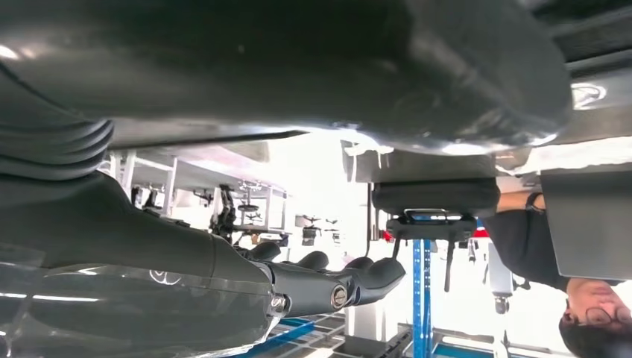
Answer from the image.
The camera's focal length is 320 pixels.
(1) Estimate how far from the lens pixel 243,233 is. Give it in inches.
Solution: roughly 106.1 inches
